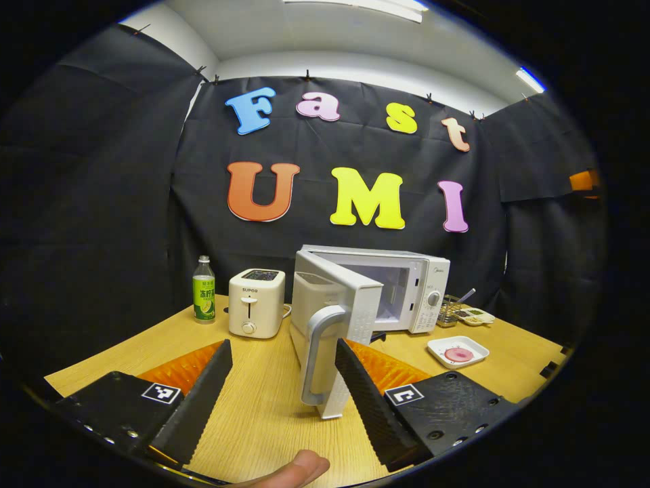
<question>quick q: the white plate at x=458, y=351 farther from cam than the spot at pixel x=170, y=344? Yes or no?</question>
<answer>Yes.</answer>
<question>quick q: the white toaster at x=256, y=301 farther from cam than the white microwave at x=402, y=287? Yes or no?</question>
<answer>No.</answer>
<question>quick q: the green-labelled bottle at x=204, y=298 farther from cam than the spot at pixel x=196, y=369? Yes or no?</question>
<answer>Yes.</answer>
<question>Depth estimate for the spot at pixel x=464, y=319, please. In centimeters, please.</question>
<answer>Approximately 58.4 centimeters.</answer>
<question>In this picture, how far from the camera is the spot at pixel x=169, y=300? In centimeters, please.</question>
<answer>Approximately 76.8 centimeters.</answer>
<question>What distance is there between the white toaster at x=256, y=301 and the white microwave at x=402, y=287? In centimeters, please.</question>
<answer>Approximately 36.0 centimeters.</answer>
